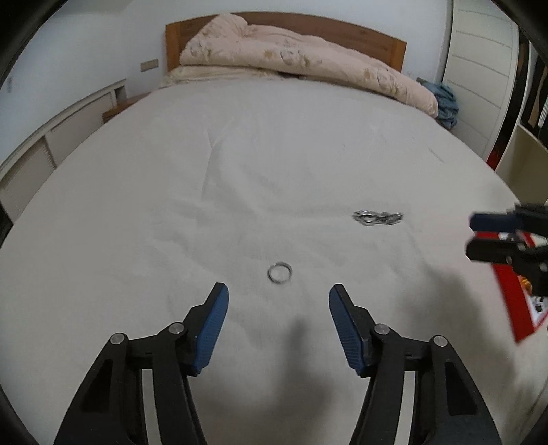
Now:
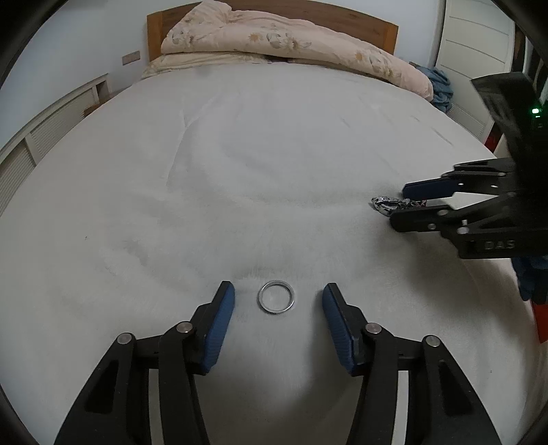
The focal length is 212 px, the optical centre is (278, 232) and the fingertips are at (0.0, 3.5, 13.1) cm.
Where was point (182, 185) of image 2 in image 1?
[213, 196]
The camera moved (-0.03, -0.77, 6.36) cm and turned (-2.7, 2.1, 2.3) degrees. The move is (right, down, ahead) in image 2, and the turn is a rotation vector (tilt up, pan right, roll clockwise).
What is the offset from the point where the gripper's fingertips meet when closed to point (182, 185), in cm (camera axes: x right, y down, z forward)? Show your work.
Same point in image 1: (213, 196)
Lens distortion: too large to triangulate
Depth: about 17.8 cm
Right of the camera: about -8.9 cm
Down from the camera: about -4.4 cm
From the fingertips = (right, down, depth) - fingertips = (-8.9, -4.4, 17.8) - (0.0, 3.5, 13.1) = (-8.9, -7.9, 4.7) cm
If I closed now, would that point be between the fingertips? no
